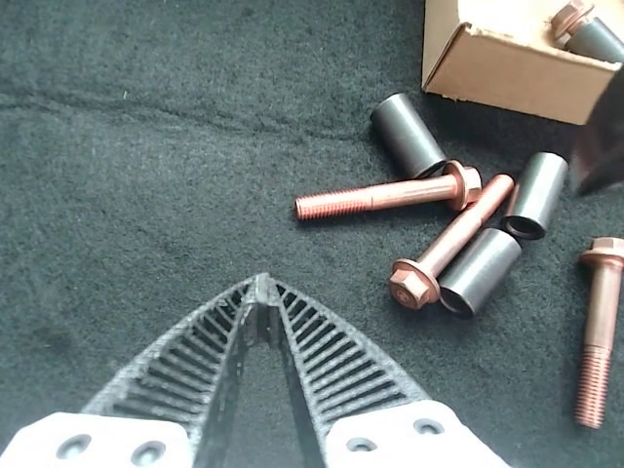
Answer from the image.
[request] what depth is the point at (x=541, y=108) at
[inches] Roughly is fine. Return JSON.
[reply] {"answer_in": 8}
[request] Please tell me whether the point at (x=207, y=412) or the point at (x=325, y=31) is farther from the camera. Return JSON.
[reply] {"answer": "point at (x=325, y=31)"}
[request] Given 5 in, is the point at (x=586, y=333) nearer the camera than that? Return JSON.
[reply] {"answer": false}
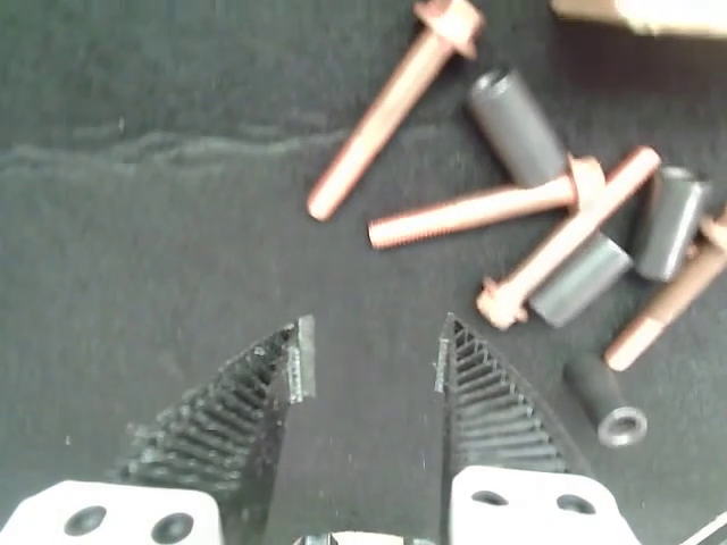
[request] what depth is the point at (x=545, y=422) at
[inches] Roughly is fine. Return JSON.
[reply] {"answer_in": 4}
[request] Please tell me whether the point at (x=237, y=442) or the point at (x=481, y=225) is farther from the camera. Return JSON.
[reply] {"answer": "point at (x=481, y=225)"}
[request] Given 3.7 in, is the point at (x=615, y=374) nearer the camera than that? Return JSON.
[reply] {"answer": false}
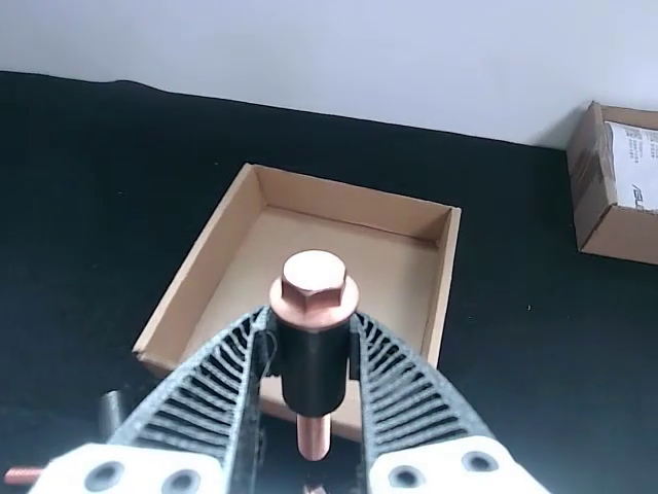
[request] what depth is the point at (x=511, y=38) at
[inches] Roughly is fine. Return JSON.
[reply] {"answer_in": 13}
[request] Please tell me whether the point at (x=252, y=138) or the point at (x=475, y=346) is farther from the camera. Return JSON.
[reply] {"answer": "point at (x=252, y=138)"}
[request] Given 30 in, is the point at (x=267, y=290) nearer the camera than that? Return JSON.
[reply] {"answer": true}
